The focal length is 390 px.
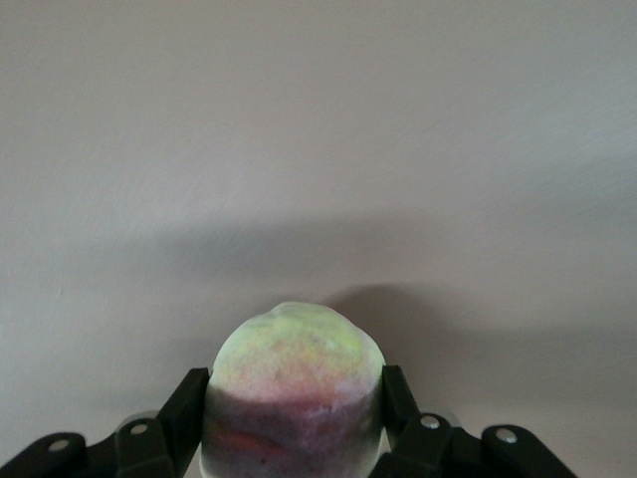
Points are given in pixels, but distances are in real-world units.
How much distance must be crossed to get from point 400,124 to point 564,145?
7.3cm

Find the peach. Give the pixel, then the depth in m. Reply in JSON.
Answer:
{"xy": [296, 388], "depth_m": 0.123}

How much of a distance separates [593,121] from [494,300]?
0.089 m

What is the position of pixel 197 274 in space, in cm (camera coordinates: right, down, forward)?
(-7.1, 1.9, 22.1)

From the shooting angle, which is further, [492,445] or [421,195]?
[421,195]

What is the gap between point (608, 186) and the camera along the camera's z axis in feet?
0.543

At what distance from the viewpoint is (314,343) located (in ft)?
0.432

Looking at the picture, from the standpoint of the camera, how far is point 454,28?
175 mm

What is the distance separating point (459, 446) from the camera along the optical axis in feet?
0.348

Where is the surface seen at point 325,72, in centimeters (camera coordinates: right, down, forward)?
(0.2, -8.4, 19.2)

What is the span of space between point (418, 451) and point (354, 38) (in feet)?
0.582

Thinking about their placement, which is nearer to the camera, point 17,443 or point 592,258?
point 592,258

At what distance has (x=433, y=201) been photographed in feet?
0.606

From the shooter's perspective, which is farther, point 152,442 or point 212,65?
point 212,65

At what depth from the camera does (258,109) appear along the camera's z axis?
7.99 inches

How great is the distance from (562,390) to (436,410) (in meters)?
0.059

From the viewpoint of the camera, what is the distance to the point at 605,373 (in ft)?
0.565

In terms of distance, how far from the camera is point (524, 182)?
0.571 feet
